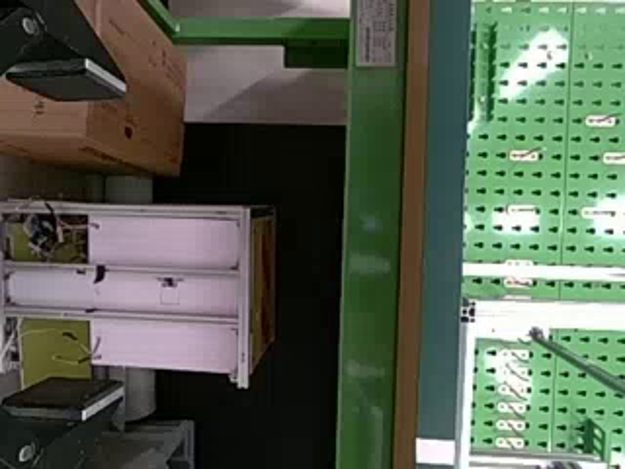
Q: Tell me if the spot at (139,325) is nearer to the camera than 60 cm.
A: no
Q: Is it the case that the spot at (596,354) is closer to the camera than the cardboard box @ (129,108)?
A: no
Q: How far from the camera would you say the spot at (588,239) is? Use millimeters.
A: Somewhere near 1132 mm.
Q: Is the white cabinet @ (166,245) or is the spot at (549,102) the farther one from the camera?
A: The spot at (549,102), by depth.
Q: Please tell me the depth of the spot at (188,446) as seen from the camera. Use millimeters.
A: Looks like 1195 mm.
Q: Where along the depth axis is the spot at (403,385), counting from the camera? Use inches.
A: I'd say 16.1 in.
